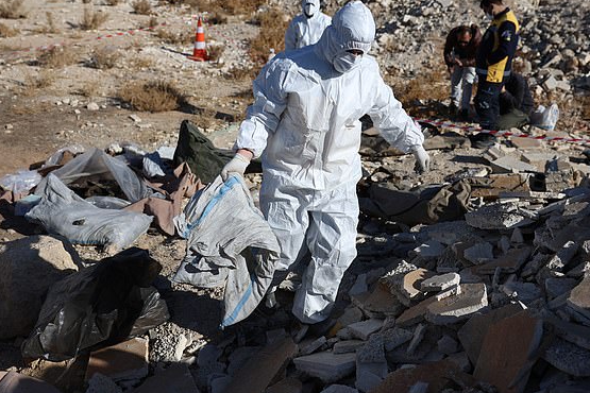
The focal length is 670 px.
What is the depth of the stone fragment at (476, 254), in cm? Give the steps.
Opposite edges: (463, 254), (493, 254)
Real span ≈ 18.2 cm
Span in pixels = 493 − 463 = 30 px
Depth = focal length × real span ÷ span in pixels = 670 × 18.2 ÷ 30 = 406.5 cm
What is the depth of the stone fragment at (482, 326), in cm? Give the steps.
Opposite edges: (520, 303), (469, 360)
Real span ≈ 34.2 cm
Span in pixels = √((520 − 469)² + (360 − 303)²) = 76 px
Depth = focal length × real span ÷ span in pixels = 670 × 34.2 ÷ 76 = 301.5 cm
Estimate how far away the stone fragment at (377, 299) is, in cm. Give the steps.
Opposite edges: (371, 286), (398, 315)
Real span ≈ 21.9 cm
Span in pixels = √((398 − 371)² + (315 − 286)²) = 40 px
Depth = focal length × real span ÷ span in pixels = 670 × 21.9 ÷ 40 = 366.8 cm
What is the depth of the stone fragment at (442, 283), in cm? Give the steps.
Opposite edges: (420, 286), (460, 279)
Real span ≈ 21.2 cm
Span in pixels = √((460 − 420)² + (286 − 279)²) = 41 px
Depth = focal length × real span ÷ span in pixels = 670 × 21.2 ÷ 41 = 346.4 cm
